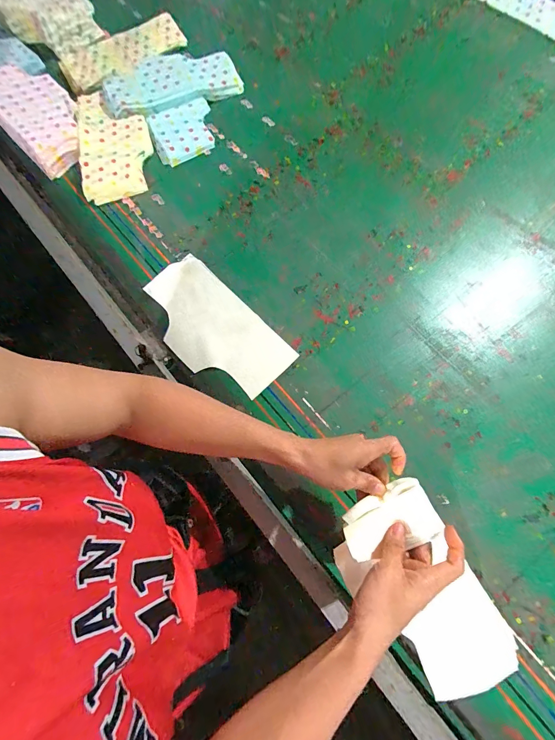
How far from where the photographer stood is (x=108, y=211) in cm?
69.3

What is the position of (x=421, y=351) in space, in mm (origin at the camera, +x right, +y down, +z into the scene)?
(244, -31, 573)

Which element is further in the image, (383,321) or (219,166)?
(219,166)

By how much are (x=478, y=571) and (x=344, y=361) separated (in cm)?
35.8

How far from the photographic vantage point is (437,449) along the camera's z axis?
0.53 m

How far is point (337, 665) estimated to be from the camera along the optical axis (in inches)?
13.40

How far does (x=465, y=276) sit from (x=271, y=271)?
1.165 feet

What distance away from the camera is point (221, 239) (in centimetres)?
67.1

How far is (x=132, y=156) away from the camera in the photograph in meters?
0.70

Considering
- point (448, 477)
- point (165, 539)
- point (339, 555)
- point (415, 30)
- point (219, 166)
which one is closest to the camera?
point (165, 539)

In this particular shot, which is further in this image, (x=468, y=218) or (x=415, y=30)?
(x=415, y=30)

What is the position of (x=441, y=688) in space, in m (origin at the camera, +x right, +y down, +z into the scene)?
(0.209, 0.405, 0.430)

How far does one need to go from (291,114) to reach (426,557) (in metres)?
0.99

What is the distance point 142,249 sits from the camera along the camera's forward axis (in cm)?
66.4

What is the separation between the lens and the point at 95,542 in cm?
28.0

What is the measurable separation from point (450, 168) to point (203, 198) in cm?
52.1

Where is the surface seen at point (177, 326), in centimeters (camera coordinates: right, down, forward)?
(-18.3, -8.0, 61.5)

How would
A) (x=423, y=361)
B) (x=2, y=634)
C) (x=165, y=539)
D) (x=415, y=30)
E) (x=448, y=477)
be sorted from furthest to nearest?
(x=415, y=30) → (x=423, y=361) → (x=448, y=477) → (x=165, y=539) → (x=2, y=634)

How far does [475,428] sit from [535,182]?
1.715 feet

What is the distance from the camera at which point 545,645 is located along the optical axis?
0.45m

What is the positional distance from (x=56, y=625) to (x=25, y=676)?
1.33 inches

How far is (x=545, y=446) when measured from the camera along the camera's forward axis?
518mm

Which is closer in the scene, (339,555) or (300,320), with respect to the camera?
(339,555)
